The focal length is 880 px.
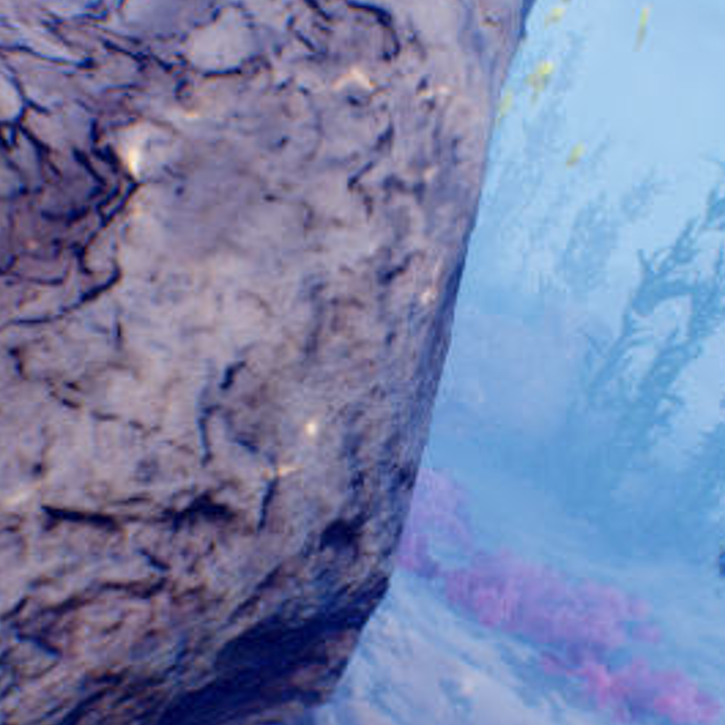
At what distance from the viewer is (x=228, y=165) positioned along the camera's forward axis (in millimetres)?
3836

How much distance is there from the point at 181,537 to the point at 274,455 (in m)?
0.48

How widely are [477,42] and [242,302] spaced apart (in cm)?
168

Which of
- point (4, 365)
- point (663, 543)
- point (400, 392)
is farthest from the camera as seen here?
point (663, 543)

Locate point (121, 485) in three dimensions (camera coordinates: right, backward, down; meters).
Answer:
(-0.89, -3.40, 0.47)

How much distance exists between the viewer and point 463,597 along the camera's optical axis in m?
10.9

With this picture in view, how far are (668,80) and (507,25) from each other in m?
65.3

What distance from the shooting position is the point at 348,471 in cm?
380

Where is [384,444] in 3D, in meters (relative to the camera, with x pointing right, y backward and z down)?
(0.12, -3.91, 0.38)

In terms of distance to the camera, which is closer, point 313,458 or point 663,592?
point 313,458

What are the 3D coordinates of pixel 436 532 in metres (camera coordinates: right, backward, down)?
(1.32, -14.71, 2.92)

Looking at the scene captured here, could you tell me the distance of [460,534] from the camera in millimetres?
14611

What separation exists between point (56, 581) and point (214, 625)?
0.67 metres

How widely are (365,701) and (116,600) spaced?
4.76 metres

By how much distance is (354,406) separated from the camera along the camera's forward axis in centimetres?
376

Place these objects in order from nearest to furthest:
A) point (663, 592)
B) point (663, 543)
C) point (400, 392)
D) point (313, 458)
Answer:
point (313, 458), point (400, 392), point (663, 592), point (663, 543)

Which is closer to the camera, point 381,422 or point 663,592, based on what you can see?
point 381,422

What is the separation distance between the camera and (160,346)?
3.49 metres

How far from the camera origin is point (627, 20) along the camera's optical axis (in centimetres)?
4926

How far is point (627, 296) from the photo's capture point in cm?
3451

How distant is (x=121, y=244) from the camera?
3656 millimetres

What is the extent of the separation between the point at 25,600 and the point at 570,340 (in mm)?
19800

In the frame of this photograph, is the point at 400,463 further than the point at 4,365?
Yes
